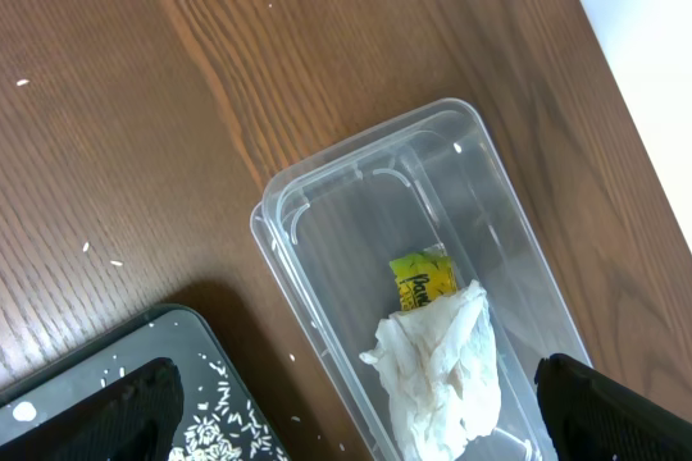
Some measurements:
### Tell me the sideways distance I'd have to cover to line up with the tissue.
Right by 56 mm

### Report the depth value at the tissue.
Approximately 297 mm

